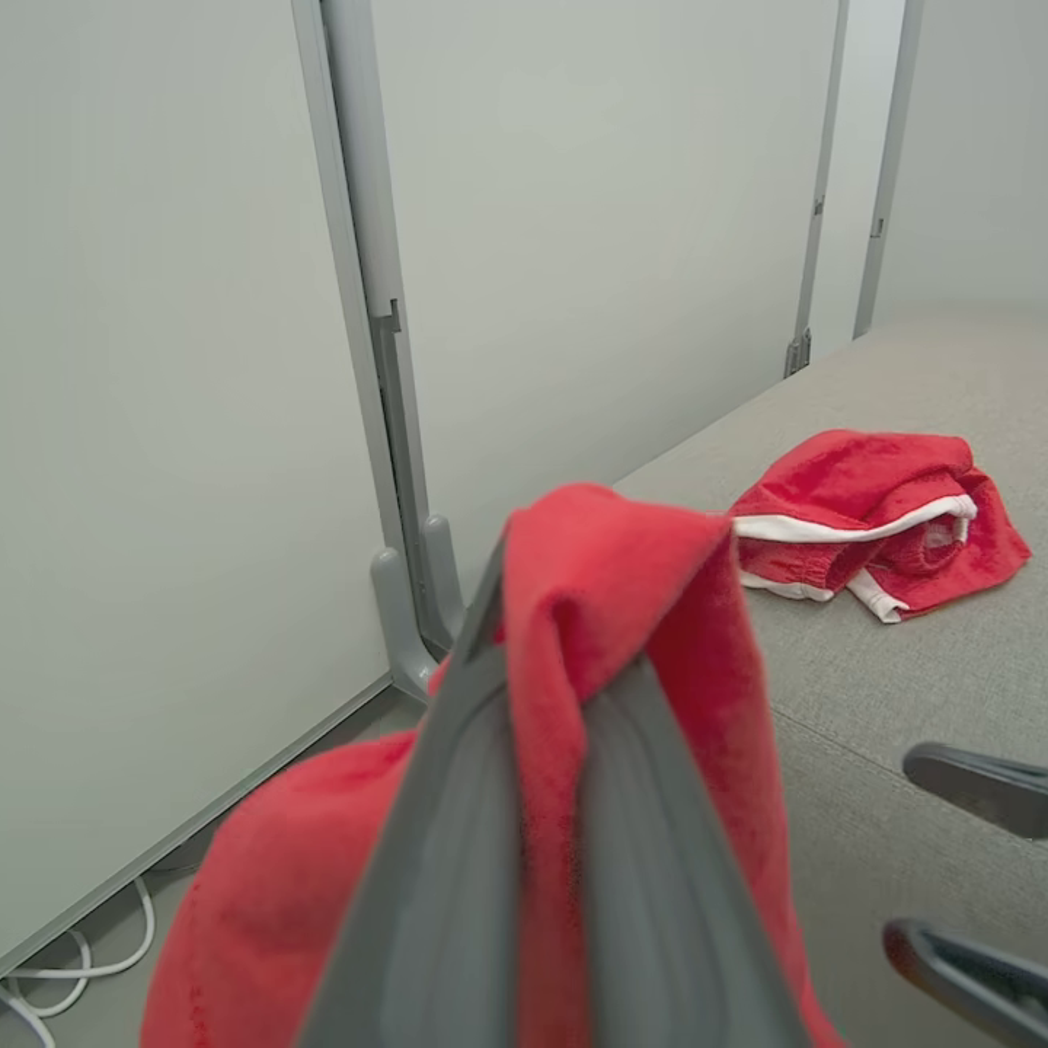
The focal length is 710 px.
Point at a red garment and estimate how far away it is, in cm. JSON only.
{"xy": [874, 518], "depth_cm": 48.3}
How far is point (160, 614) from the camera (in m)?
0.597
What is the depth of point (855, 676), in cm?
43.2
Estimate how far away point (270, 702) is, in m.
0.716
